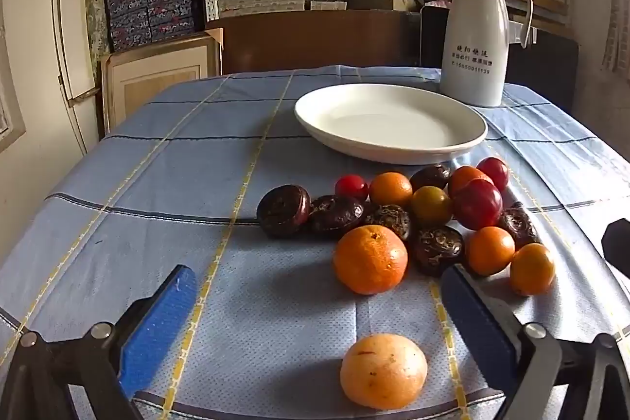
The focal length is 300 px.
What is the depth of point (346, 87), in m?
0.47
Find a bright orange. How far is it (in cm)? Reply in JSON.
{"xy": [370, 259], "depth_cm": 16.9}
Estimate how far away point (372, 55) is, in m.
1.21
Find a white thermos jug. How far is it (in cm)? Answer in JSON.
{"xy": [478, 35], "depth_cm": 44.6}
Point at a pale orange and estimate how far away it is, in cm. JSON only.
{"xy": [384, 371], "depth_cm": 11.2}
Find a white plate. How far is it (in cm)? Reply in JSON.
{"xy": [391, 123], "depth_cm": 41.0}
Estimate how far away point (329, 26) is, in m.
1.16
